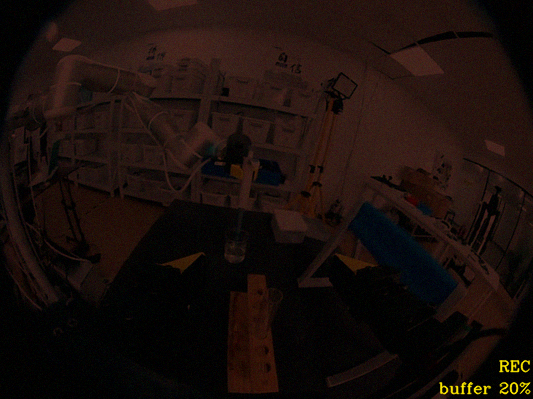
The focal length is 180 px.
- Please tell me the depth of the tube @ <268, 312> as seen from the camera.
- About 0.6 ft
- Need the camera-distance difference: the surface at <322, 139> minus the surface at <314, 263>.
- About 4.0 ft
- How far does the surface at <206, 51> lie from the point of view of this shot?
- About 5.5 ft
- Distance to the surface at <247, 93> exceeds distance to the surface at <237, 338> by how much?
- About 4.2 ft
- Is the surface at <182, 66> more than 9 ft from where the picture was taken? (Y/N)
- N
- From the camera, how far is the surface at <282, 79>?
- About 6.4 ft
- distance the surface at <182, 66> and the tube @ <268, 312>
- About 7.0 ft
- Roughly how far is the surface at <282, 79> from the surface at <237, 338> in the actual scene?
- About 8.1 ft
